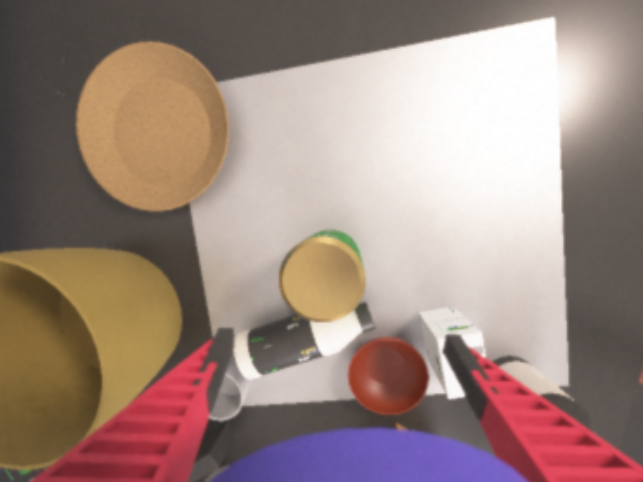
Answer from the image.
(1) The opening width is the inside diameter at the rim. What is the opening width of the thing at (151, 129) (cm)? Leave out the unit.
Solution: 16.3
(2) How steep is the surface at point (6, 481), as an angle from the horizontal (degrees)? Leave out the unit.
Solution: 0
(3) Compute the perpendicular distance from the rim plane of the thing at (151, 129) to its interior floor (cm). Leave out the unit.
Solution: 1.9
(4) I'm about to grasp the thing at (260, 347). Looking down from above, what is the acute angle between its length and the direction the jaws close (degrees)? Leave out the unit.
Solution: 22
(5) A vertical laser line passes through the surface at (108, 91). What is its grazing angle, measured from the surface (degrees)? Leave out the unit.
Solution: 54
